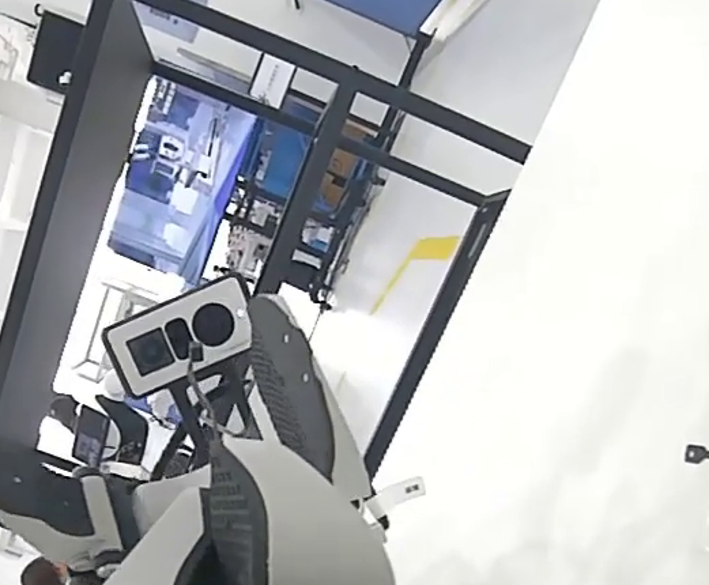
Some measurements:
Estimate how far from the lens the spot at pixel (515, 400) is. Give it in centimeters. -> Close to 42.3 centimeters.
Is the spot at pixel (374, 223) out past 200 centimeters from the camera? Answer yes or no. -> Yes
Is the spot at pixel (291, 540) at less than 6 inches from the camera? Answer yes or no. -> Yes
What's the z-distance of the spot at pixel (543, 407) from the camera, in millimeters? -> I'd say 389 millimeters.
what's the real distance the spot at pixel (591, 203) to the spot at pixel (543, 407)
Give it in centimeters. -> It comes to 13.3 centimeters.
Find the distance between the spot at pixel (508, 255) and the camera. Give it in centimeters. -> Depth: 53.3 centimeters.
